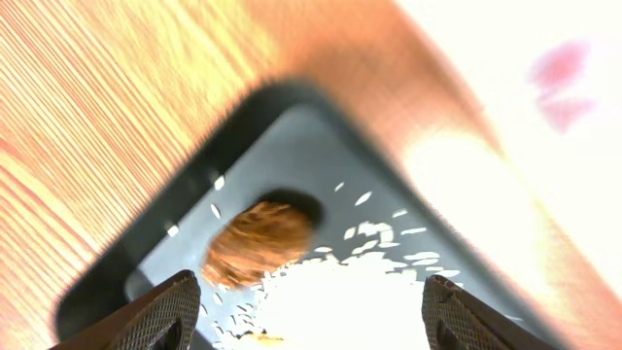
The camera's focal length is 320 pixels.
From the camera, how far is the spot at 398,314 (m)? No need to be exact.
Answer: 0.17 metres
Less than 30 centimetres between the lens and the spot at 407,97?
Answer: yes
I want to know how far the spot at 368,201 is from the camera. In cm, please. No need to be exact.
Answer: 17 centimetres
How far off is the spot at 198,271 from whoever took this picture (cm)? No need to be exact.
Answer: 19 centimetres
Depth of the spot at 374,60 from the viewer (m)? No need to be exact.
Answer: 0.15 metres
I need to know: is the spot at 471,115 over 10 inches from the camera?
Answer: no
